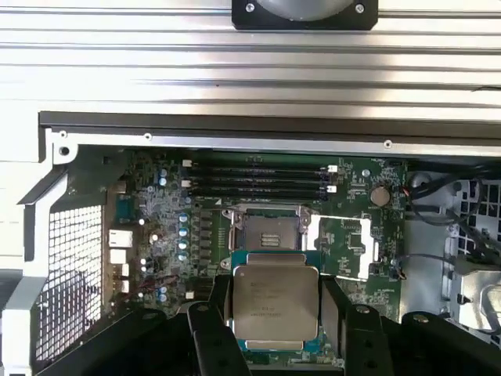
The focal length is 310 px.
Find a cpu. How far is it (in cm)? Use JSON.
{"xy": [275, 305], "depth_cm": 15.6}
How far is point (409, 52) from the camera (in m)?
0.177
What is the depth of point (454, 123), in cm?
17.7
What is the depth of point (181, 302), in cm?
33.3
